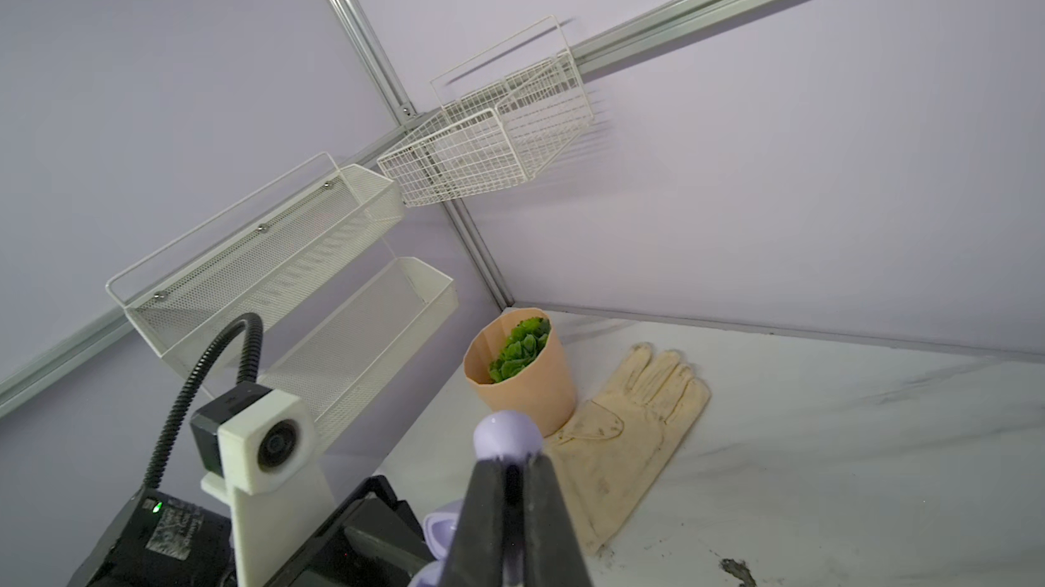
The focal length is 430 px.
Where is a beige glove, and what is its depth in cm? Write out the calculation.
Pixel: (611, 449)
Opposite edges: (580, 405), (656, 476)
Span in pixels = √((656 - 580)² + (476 - 405)²) = 104 px
True span ≈ 12.5 cm
Distance from the camera = focal length · true span / span in pixels = 430 · 12.5 / 104 = 51.7 cm
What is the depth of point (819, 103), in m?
0.405
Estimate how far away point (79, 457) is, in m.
0.493
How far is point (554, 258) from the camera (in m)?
0.777
